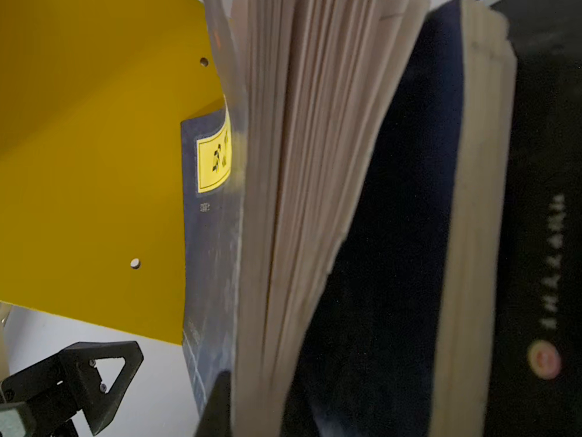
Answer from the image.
the point at column 104, row 405 distance from lens: 31.3 centimeters
the point at column 107, row 194 distance to camera: 22.4 centimeters
the point at column 67, row 364 distance from viewpoint: 31.8 centimeters
